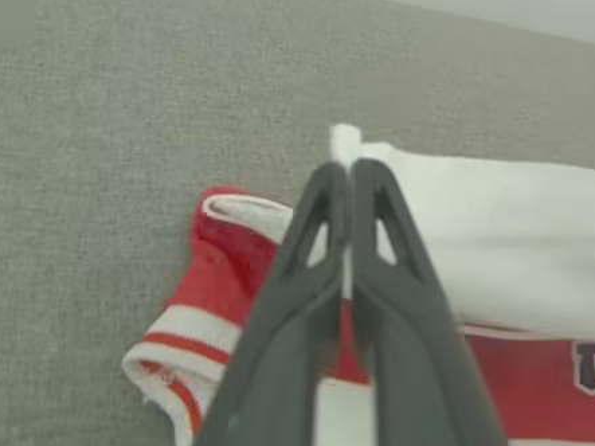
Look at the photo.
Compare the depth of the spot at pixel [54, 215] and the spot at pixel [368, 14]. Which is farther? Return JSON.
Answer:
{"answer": "spot at pixel [368, 14]"}
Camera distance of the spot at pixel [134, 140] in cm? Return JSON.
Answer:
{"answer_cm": 24}
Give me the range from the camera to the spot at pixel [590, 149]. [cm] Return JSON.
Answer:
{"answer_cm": 35}
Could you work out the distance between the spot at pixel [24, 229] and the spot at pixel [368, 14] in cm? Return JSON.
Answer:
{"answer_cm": 26}
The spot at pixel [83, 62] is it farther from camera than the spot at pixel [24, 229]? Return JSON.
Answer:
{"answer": true}
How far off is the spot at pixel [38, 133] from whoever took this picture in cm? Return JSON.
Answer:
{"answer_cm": 23}
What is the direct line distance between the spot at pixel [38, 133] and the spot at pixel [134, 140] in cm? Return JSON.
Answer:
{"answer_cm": 3}
